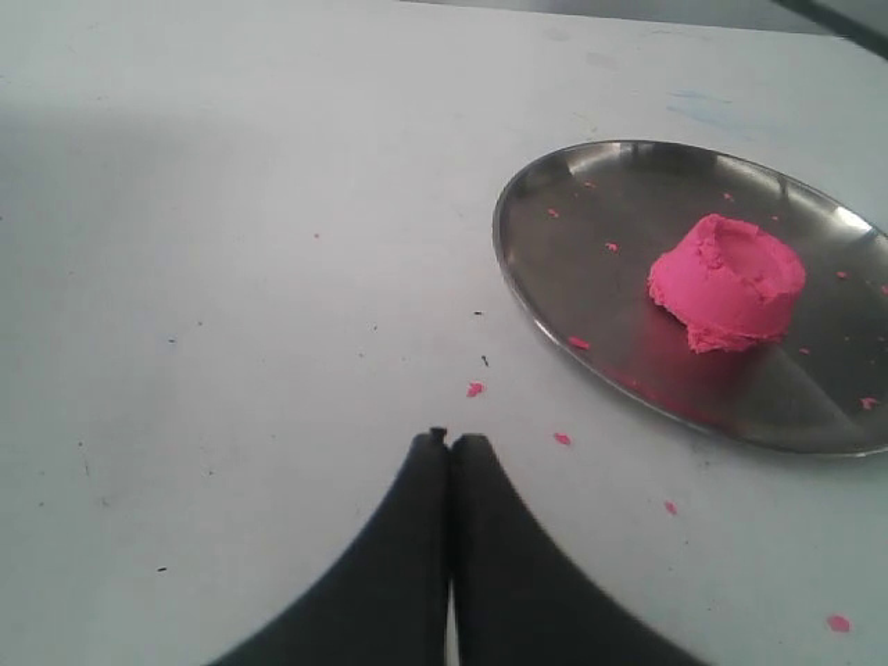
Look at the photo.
required lateral move for the pink dough at (729, 280) ... right
lateral move to align with the round steel plate at (809, 394) ... right: 6.9 inches
